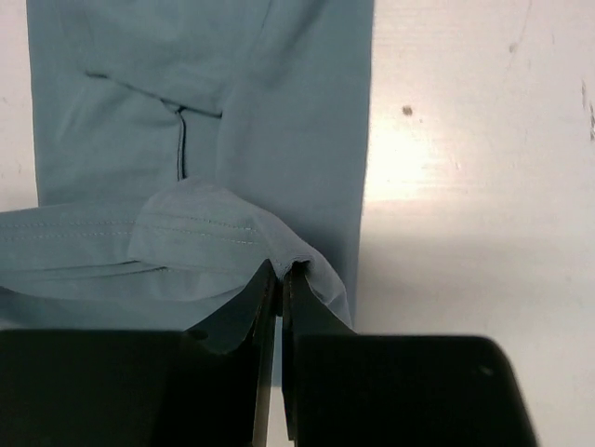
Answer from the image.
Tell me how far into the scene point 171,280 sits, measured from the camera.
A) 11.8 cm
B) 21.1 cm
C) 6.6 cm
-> B)
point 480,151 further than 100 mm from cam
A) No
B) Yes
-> B)
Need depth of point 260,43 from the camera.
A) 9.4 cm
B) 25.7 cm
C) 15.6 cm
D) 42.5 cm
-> B)
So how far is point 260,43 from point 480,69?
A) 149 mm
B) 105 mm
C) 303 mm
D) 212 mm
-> A)
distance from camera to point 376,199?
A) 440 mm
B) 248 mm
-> B)
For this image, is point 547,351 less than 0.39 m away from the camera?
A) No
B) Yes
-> B)
